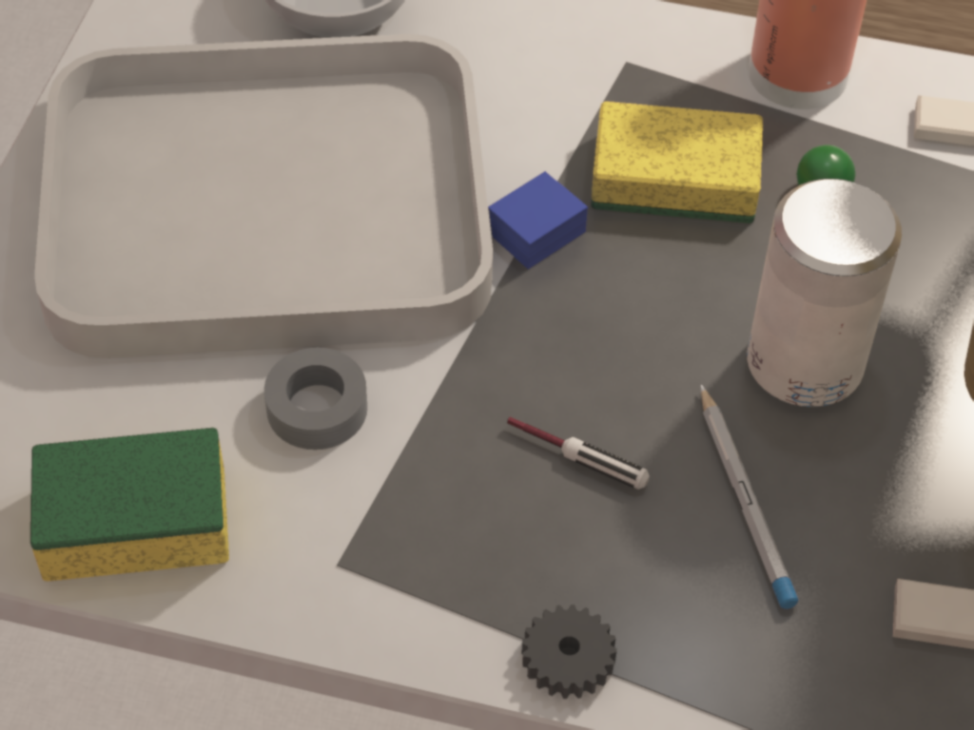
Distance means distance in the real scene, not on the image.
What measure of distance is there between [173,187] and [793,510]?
1.378 feet

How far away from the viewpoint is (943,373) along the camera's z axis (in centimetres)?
107.5

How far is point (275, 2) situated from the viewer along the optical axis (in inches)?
47.11

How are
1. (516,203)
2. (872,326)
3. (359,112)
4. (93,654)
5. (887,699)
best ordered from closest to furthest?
(887,699), (872,326), (516,203), (359,112), (93,654)

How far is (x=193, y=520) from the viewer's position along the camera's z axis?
96.6 centimetres

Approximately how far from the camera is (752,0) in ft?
5.100

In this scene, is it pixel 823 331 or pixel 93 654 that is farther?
pixel 93 654

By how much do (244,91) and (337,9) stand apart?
9.4cm

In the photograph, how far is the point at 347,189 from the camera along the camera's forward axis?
1.150m

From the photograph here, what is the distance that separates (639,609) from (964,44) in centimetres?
74.4

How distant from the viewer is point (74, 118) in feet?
3.881

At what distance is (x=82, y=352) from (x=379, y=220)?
0.632 feet

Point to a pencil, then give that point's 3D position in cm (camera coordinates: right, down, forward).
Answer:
[749,504], at (13.9, 7.4, 100.9)

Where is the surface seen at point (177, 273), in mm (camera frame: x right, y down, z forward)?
(-180, -53, 1108)

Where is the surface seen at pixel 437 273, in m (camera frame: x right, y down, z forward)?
(-0.029, -0.054, 1.111)

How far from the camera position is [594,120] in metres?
1.192

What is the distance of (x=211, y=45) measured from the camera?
1186mm

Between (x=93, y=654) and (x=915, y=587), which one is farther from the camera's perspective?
(x=93, y=654)
